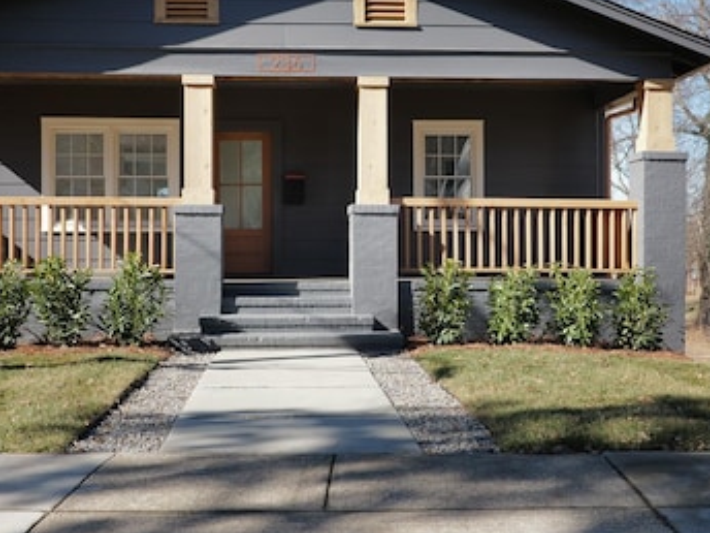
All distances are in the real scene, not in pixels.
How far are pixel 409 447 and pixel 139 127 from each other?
9.21 metres

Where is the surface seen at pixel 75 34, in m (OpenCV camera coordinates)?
(-3.44, -2.86, 11.90)

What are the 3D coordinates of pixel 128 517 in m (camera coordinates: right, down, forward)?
(-1.12, 1.24, 4.97)

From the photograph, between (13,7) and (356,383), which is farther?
(13,7)

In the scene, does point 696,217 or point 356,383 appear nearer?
point 356,383

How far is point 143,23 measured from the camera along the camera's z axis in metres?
12.0

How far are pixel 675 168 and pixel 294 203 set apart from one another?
5.46 metres

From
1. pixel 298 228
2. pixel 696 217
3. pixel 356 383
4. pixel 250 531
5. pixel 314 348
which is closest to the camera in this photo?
pixel 250 531

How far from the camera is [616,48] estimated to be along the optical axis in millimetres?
12354

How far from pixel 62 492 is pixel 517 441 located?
2.88 meters

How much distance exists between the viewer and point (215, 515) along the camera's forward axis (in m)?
5.02

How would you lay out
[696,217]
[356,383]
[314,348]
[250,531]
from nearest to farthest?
[250,531]
[356,383]
[314,348]
[696,217]

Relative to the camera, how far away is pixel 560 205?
41.6 ft

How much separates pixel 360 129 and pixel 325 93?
2.65 m

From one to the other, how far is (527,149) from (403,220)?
8.57 ft

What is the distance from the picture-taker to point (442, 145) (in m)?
14.8

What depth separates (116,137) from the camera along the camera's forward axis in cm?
1438

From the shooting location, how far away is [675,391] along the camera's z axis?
8138mm

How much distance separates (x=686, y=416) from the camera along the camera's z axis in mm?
7074

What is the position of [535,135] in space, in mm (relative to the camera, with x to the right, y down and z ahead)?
(2750, -1996, 14782)

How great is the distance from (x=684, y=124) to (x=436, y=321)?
25.8 m

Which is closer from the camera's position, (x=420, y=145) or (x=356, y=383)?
(x=356, y=383)

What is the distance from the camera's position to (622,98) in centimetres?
1381
